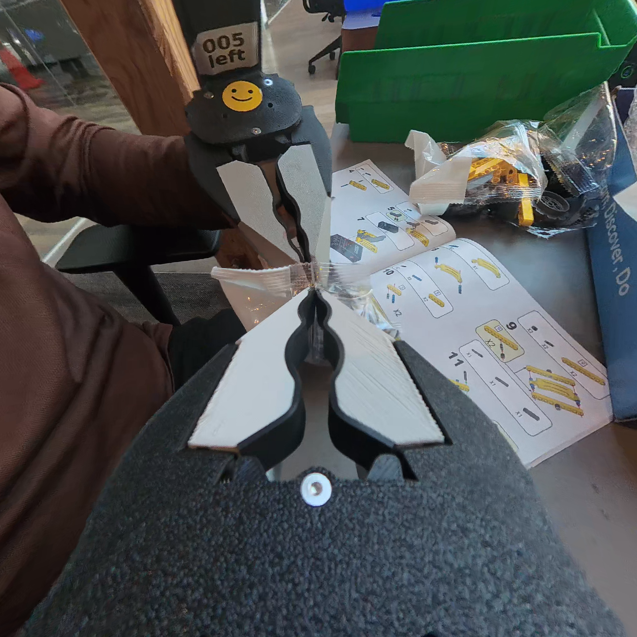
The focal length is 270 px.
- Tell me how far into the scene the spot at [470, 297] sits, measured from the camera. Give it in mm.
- Around 224 mm.
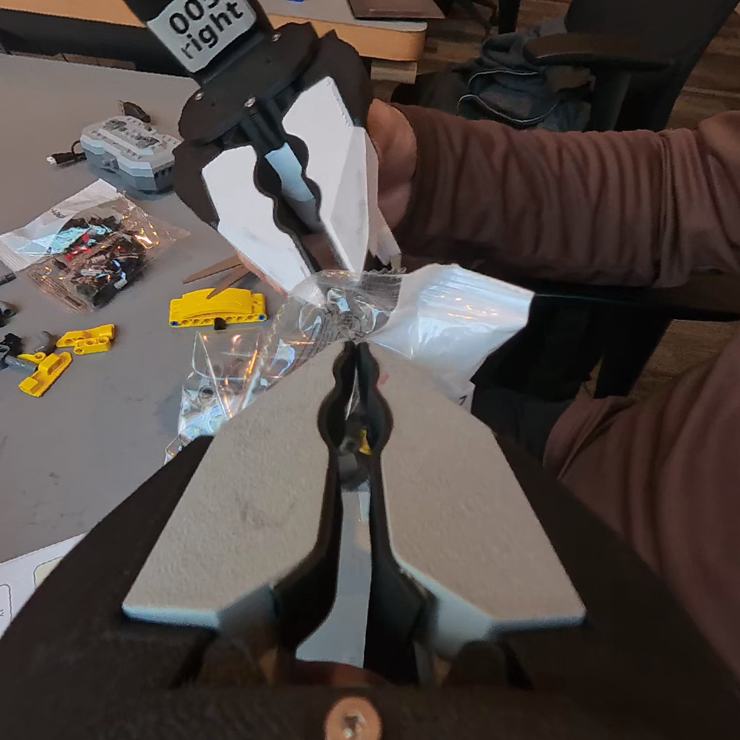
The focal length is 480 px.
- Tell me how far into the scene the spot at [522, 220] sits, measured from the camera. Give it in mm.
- Around 359 mm.
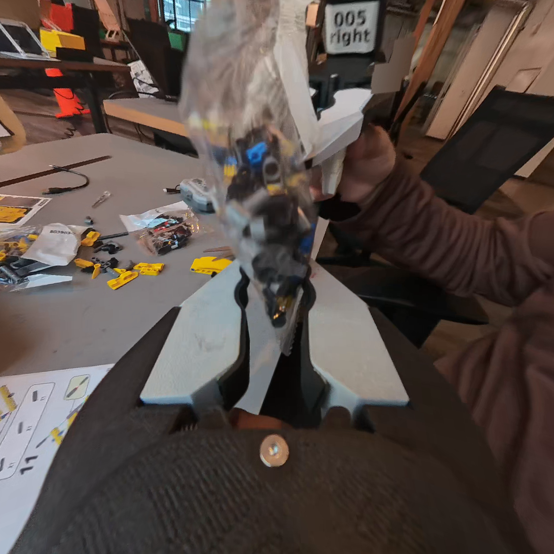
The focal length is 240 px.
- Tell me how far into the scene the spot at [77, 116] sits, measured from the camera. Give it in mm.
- Around 2977 mm.
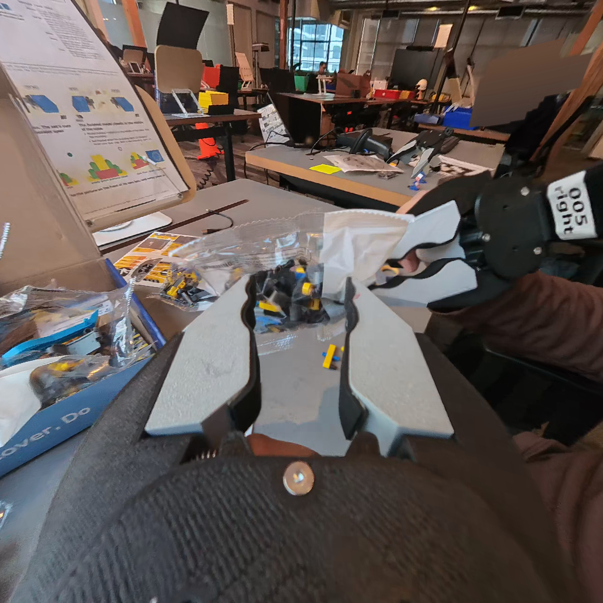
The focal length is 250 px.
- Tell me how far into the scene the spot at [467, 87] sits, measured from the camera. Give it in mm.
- Around 3288 mm.
